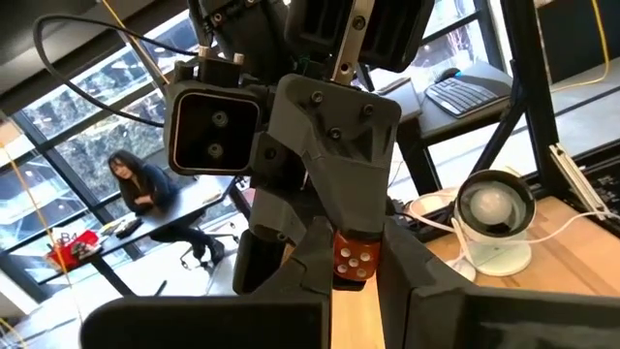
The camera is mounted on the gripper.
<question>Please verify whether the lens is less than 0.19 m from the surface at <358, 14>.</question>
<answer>yes</answer>
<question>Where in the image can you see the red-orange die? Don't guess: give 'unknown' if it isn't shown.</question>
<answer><354, 261></answer>
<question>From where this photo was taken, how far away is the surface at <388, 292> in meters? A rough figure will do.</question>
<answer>Estimated at 0.07 m.</answer>
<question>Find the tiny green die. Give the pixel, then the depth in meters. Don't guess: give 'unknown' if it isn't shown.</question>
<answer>unknown</answer>
